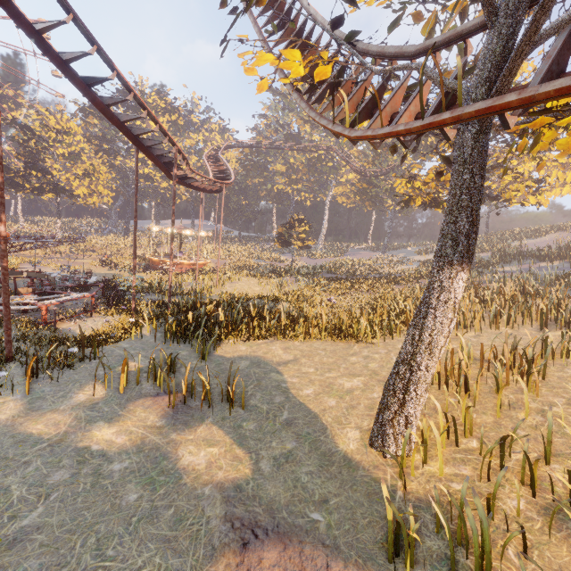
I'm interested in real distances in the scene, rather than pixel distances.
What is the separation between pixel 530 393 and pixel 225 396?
27.5 feet

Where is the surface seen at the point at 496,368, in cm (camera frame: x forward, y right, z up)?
(784, 579, -227)

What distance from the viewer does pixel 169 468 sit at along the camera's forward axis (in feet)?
18.6

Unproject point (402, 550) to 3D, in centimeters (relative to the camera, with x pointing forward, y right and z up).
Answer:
(412, 170, -383)

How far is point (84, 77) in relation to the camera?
10.6 metres

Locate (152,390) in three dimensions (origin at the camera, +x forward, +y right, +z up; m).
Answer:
(8.34, -3.89, -3.06)

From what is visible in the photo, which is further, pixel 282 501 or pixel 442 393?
pixel 442 393

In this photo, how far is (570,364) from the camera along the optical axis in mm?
8961

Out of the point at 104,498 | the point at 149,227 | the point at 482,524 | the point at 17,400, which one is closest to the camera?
the point at 482,524

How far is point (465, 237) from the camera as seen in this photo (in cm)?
490

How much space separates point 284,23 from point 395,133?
1173 cm

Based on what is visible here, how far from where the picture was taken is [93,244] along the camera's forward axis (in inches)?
1866

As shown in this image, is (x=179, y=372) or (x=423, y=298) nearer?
(x=423, y=298)

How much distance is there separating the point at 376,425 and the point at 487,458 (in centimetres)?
215

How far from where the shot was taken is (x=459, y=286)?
197 inches

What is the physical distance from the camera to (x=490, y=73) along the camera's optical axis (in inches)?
175

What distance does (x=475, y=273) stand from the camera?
23.0m

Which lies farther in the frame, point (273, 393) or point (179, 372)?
point (179, 372)

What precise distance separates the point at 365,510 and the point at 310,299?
55.0 ft

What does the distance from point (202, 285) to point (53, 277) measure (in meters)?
10.4

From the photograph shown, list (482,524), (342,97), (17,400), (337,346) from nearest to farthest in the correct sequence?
(482,524)
(17,400)
(342,97)
(337,346)

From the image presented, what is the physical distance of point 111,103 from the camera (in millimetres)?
11328

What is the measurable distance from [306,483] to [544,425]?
18.2 ft
